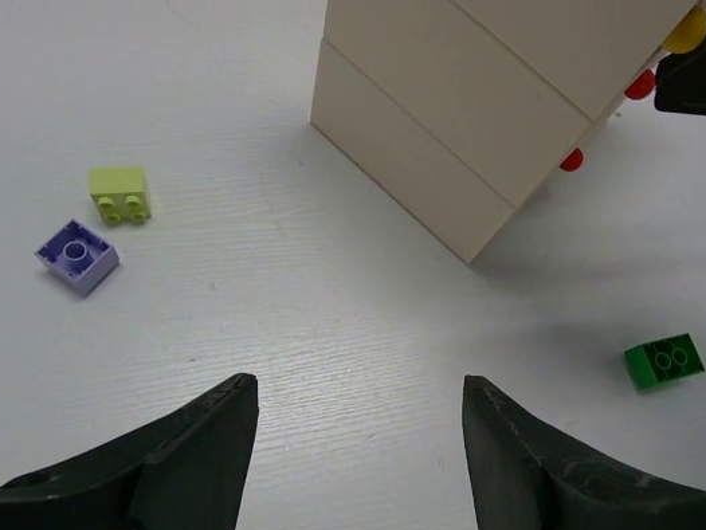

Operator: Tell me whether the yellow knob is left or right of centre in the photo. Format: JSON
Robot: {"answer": "right"}
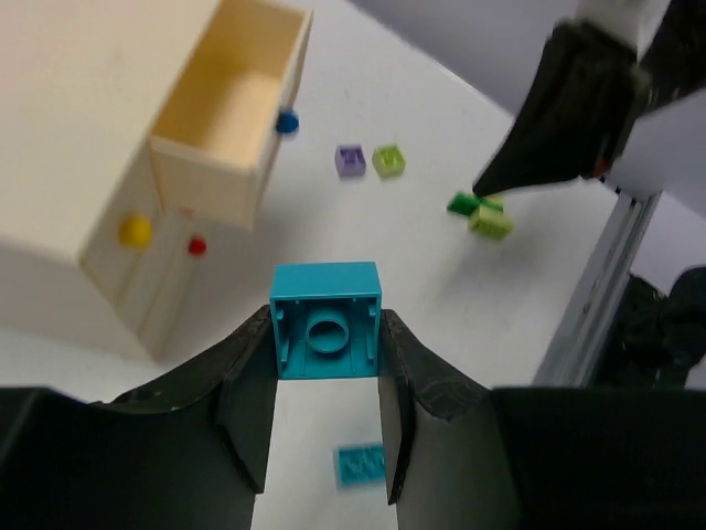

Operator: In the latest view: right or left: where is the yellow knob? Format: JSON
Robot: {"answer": "left"}
